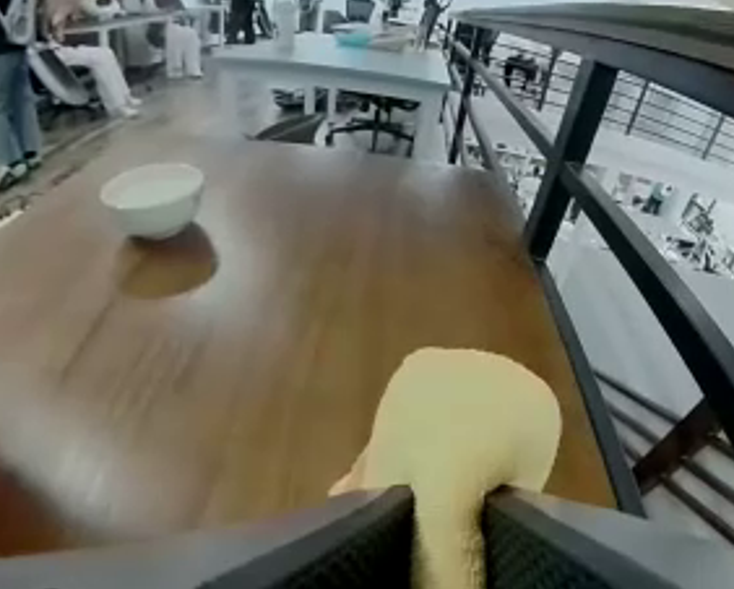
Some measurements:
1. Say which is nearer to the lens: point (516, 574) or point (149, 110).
Point (516, 574).
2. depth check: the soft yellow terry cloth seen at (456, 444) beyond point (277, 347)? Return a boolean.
False
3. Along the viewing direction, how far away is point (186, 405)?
244 mm.
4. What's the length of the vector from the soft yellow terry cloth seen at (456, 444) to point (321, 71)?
1306 mm.
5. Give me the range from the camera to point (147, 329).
290 mm.
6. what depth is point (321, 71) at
1160 mm.
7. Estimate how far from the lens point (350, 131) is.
2646 mm.
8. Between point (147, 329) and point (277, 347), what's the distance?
104 mm.
